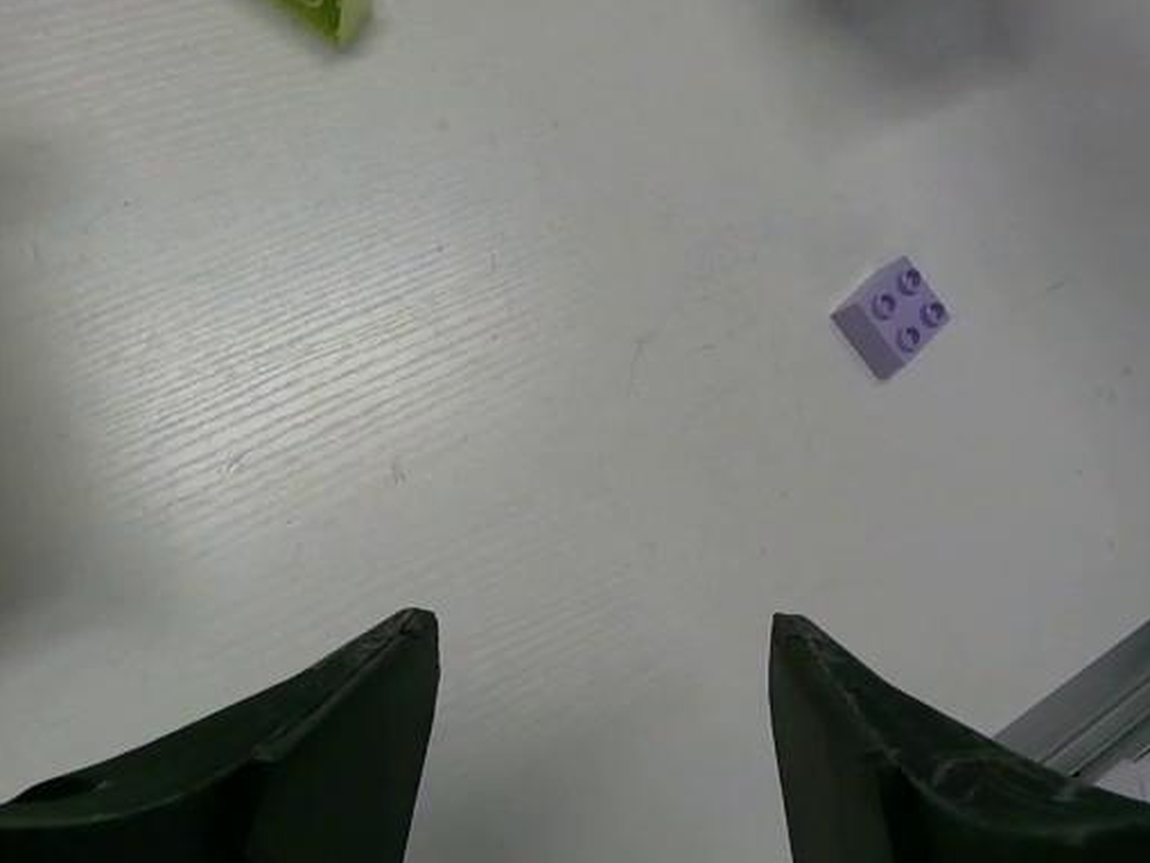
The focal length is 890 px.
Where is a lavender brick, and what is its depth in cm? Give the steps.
Location: (898, 310)
Edge pixels: (855, 346), (929, 287)
Span in the image = sqrt((929 - 855)**2 + (346 - 287)**2) = 95 px
Actual span ~ 3.6 cm
Distance from the camera = focal length * actual span / span in the image = 890 * 3.6 / 95 = 33.7 cm
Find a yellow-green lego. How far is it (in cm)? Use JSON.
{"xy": [340, 21], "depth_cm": 28.5}
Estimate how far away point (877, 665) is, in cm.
35.3
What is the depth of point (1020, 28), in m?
0.395
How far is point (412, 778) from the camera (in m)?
0.135
